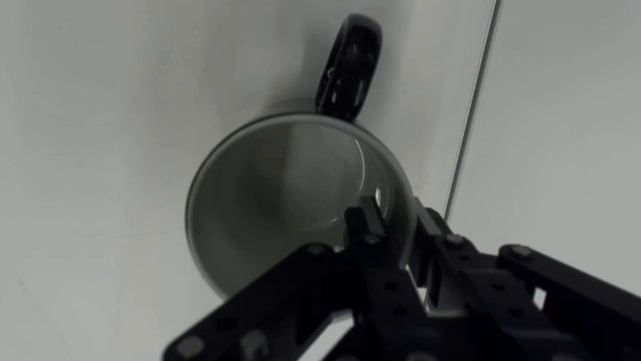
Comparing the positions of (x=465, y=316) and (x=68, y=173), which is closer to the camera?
(x=465, y=316)

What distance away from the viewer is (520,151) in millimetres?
237

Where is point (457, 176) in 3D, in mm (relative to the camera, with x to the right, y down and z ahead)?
(85, -2, 241)

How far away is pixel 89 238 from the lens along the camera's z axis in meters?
0.25

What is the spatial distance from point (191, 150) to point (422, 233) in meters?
0.15

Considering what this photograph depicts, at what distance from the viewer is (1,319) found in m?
0.26

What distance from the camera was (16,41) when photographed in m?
0.21

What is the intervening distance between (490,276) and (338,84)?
93mm

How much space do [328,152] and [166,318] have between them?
16.1 centimetres

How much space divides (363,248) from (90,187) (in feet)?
0.63

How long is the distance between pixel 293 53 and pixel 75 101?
0.427ft

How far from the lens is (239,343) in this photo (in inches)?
3.36

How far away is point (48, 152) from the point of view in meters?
0.23

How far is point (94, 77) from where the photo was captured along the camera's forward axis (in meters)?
0.22

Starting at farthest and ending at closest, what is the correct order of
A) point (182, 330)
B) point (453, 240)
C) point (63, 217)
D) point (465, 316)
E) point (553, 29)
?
point (182, 330)
point (63, 217)
point (553, 29)
point (453, 240)
point (465, 316)

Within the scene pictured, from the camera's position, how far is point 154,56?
0.22m

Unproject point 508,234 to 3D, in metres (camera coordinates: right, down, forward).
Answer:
(0.122, 0.035, 0.252)

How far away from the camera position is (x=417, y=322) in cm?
8.6

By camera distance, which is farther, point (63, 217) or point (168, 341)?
point (168, 341)

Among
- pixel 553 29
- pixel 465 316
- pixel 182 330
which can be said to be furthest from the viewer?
pixel 182 330

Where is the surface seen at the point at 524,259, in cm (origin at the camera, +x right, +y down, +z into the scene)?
(6.2, 2.4, 11.8)

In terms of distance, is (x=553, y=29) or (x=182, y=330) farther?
(x=182, y=330)

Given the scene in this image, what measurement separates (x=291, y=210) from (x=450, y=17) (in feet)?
0.46
